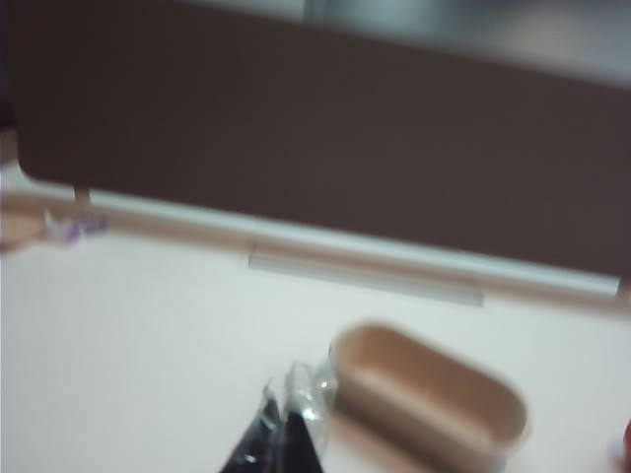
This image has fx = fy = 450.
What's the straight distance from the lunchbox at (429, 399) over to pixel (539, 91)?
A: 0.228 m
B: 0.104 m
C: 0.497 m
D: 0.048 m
C
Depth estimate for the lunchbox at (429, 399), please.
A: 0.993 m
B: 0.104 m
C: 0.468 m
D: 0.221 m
C
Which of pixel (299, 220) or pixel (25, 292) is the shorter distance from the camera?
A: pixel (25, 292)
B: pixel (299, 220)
A
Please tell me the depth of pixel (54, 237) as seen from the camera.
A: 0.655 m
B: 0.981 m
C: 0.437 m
A
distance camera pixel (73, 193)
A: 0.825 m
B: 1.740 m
A
